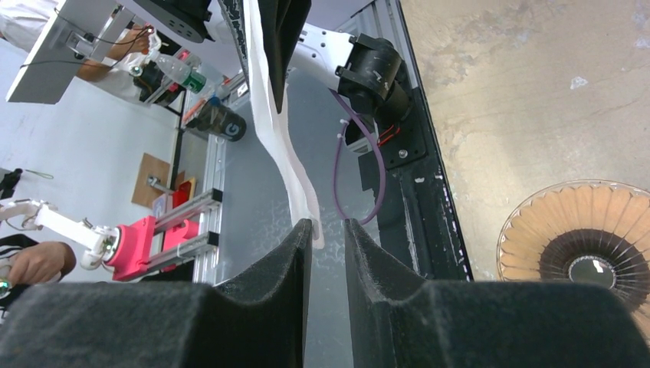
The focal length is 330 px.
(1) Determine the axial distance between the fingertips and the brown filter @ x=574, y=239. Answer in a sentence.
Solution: To be level with the brown filter @ x=574, y=239, the gripper must still advance 39 mm.
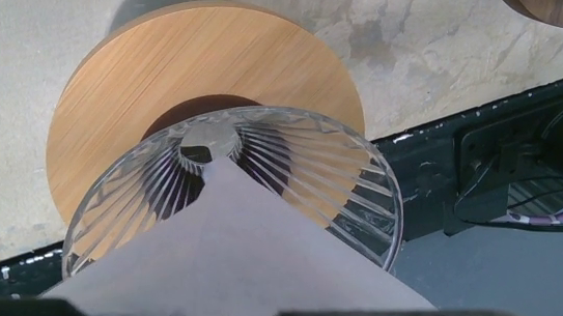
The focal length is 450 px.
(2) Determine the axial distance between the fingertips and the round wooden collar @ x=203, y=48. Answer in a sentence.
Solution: To be level with the round wooden collar @ x=203, y=48, the gripper must still advance 40 mm.
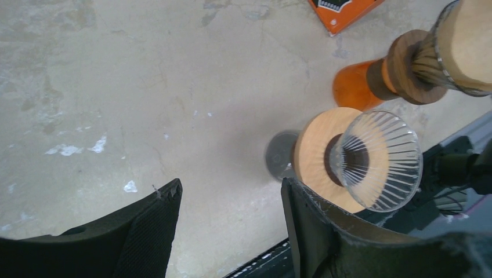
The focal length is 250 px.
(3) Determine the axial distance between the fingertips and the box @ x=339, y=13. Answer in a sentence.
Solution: To be level with the box @ x=339, y=13, the gripper must still advance 356 mm.
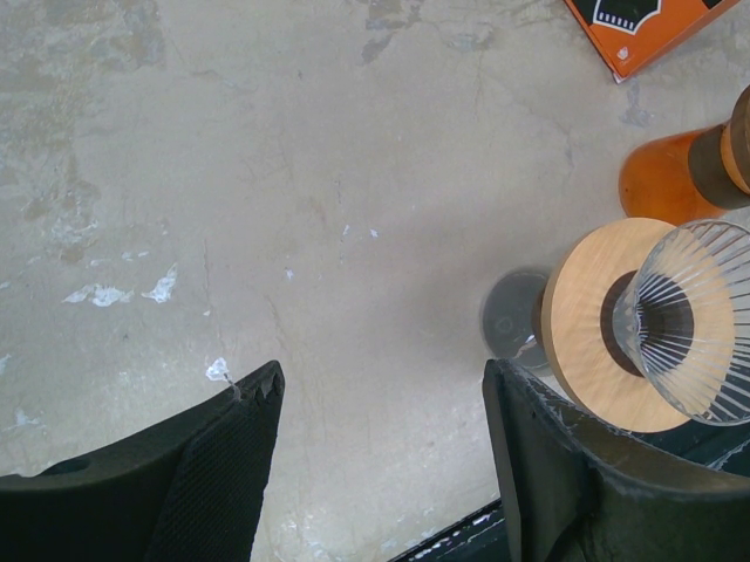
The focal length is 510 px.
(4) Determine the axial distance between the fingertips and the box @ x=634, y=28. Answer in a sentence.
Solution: To be level with the box @ x=634, y=28, the gripper must still advance 357 mm.
